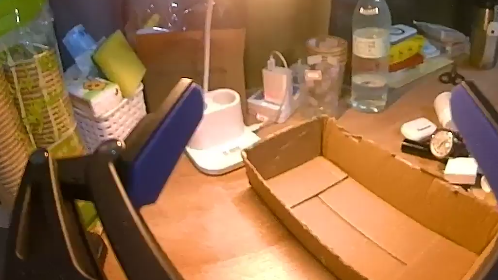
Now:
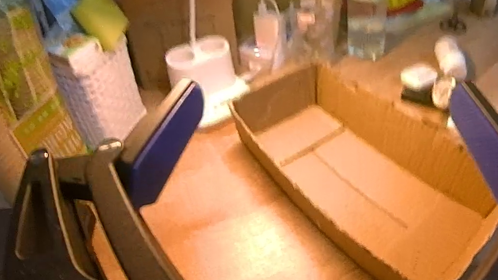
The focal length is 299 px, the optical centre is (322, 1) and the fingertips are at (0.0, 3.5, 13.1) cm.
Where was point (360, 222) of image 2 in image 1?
[363, 259]
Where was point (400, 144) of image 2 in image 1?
[400, 191]
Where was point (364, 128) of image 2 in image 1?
[366, 177]
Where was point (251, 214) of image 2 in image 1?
[259, 252]
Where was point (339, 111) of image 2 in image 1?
[343, 162]
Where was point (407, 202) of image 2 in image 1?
[406, 243]
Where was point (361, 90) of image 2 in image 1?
[364, 141]
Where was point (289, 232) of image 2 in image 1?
[295, 269]
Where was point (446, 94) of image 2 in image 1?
[444, 144]
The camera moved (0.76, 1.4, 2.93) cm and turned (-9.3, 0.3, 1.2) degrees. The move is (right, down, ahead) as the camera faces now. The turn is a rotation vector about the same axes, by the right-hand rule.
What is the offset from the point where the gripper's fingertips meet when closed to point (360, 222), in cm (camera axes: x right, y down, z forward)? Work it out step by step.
Match in image 1: (363, 259)
Lens distortion: too large to triangulate
Estimated depth ~ 21.1 cm
Right of the camera ~ 3.4 cm
Down from the camera ~ 19.7 cm
From the fingertips = (right, down, depth) - fingertips = (3.4, 19.7, 21.1) - (0.0, 3.5, 13.1) = (3.4, 16.2, 8.0) cm
Would the fingertips close on that exact spot? no
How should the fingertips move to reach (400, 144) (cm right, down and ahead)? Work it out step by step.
Match in image 1: (400, 191)
Lens distortion: too large to triangulate
Estimated depth ~ 27.0 cm
Right of the camera ~ 7.9 cm
Down from the camera ~ 14.4 cm
From the fingertips = (right, down, depth) - fingertips = (7.9, 14.4, 27.0) - (0.0, 3.5, 13.1) = (7.9, 10.9, 13.9) cm
Would the fingertips close on that exact spot? no
